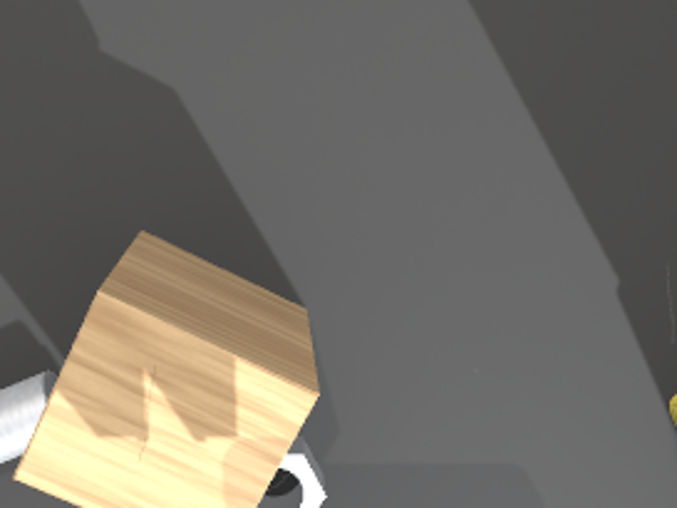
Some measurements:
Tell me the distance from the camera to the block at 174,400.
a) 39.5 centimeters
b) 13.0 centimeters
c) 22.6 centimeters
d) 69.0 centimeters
b
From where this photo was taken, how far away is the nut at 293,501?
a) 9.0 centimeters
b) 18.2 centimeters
b
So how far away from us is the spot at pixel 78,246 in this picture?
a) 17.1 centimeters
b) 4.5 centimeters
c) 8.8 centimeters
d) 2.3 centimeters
a
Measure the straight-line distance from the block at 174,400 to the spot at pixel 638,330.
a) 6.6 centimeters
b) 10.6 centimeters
b
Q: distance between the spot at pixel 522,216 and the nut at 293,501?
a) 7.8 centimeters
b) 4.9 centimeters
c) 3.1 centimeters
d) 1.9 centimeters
a
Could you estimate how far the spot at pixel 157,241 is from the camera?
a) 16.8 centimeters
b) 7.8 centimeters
a
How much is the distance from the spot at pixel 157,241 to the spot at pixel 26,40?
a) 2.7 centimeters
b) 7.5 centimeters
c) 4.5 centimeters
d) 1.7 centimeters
c
